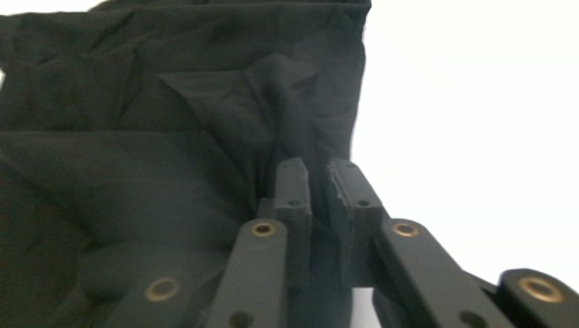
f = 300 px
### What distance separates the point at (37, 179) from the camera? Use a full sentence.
The point at (37, 179) has a depth from the camera of 6in.

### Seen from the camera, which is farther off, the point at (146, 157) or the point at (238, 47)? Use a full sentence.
When the point at (146, 157) and the point at (238, 47) are compared by camera distance, the farther is the point at (238, 47).

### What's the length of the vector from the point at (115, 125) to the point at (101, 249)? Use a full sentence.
A straight line from the point at (115, 125) to the point at (101, 249) would be 3in long.

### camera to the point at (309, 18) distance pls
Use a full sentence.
The distance from the camera to the point at (309, 18) is 7in.

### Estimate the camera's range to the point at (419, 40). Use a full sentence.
The point at (419, 40) appears at a camera distance of 9in.

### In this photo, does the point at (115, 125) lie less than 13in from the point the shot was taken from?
yes

